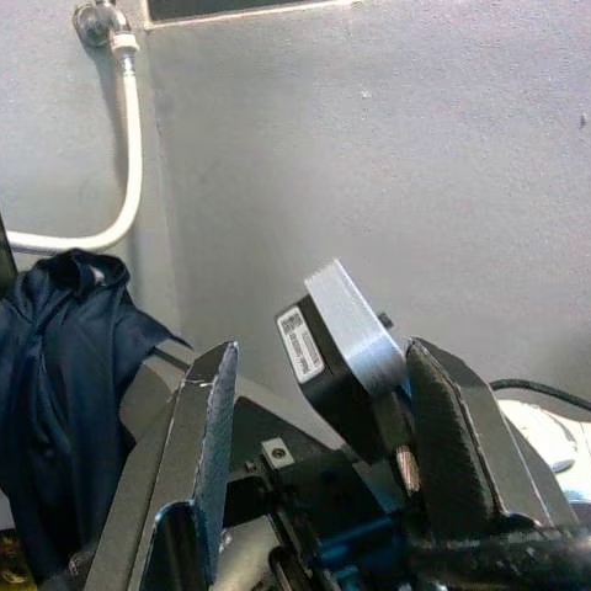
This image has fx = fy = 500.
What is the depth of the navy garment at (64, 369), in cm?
44.2
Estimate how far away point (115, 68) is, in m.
0.725
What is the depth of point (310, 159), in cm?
66.7
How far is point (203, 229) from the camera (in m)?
0.815
